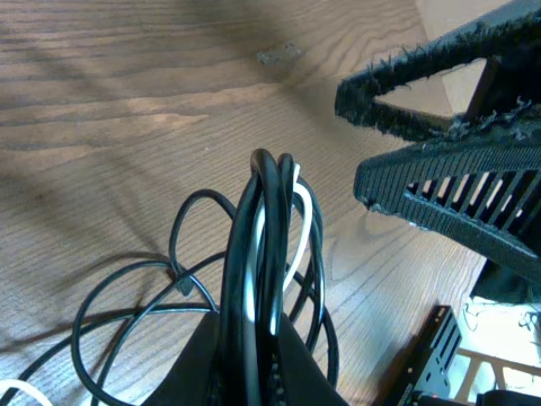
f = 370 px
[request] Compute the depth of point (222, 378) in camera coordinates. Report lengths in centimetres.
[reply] Around 7.1 cm
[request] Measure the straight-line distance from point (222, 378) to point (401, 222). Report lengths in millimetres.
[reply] Around 536 mm
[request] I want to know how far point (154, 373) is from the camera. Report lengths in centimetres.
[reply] Around 26.2 cm
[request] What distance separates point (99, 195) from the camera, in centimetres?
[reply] Around 25.5 cm
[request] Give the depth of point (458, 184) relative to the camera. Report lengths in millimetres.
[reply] Around 109 mm
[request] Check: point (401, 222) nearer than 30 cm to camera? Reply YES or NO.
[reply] NO
